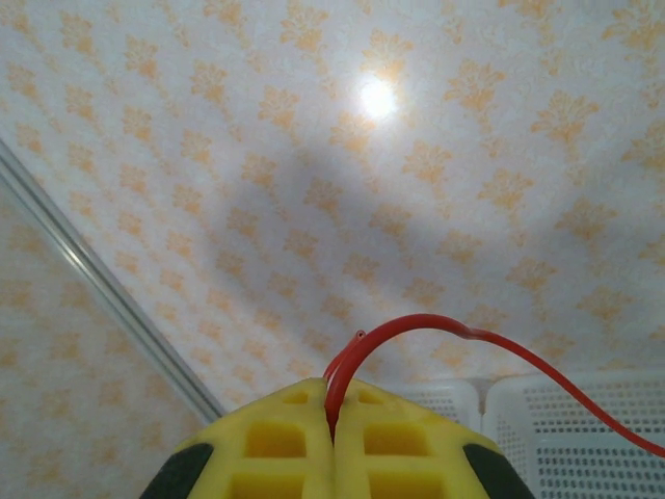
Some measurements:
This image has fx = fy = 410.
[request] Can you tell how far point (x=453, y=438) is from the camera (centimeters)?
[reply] 6.5 centimeters.
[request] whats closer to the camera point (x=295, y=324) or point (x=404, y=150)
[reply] Point (x=404, y=150).
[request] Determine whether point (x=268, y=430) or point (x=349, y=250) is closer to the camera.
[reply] Point (x=268, y=430).
